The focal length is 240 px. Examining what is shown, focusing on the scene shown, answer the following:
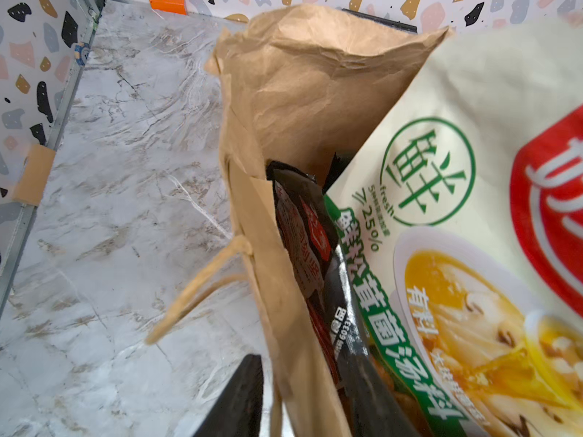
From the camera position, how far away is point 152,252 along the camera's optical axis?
0.34 metres

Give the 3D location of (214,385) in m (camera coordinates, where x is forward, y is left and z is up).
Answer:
(0.294, 0.091, -0.188)

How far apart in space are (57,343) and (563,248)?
430 mm

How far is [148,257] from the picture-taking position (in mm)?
335

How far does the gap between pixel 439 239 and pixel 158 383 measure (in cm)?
33.6

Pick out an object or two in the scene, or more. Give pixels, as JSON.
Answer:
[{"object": "twisted handle", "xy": [187, 294]}]

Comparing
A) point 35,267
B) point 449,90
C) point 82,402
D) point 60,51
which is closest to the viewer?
point 449,90

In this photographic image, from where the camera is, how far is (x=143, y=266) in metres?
0.33

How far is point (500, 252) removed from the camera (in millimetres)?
77

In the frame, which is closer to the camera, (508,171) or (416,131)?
(508,171)

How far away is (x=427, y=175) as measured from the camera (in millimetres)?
94

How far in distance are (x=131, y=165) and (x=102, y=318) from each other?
0.644 ft

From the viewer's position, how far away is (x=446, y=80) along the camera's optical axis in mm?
89

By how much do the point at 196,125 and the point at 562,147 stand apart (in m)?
0.43

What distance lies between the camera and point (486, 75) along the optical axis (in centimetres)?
7.6

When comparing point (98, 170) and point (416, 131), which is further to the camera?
point (98, 170)

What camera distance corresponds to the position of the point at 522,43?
69 millimetres

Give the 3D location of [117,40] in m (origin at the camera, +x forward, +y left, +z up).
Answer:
(0.450, 0.295, 0.283)
